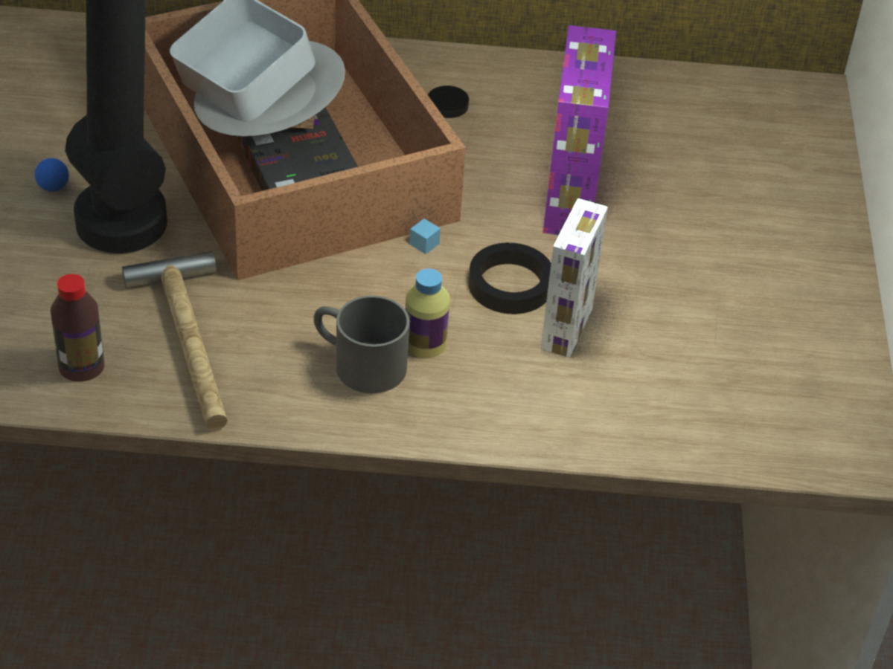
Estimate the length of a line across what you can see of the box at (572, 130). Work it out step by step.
Real span ≈ 6.0 cm
Edges: (555, 129), (604, 134)
Span in the image = √((604 − 555)² + (134 − 129)²) = 49 px
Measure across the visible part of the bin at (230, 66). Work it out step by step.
Real span ≈ 15.1 cm
Edges: (199, 94), (286, 17)
Span in the image = √((286 − 199)² + (94 − 17)²) = 116 px
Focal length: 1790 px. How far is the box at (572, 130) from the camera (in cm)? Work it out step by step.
Depth = focal length × real span ÷ span in the image = 1790 × 6.0 ÷ 49 = 219.2 cm
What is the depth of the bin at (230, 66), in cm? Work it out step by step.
Depth = focal length × real span ÷ span in the image = 1790 × 15.1 ÷ 116 = 233.0 cm
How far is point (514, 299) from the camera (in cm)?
215.1
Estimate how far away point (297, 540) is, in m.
3.049
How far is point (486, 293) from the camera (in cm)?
215.7
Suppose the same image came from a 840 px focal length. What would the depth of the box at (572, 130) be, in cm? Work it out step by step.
Depth = focal length × real span ÷ span in the image = 840 × 6.0 ÷ 49 = 102.9 cm
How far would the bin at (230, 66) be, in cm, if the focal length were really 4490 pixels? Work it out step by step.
Depth = focal length × real span ÷ span in the image = 4490 × 15.1 ÷ 116 = 584.5 cm
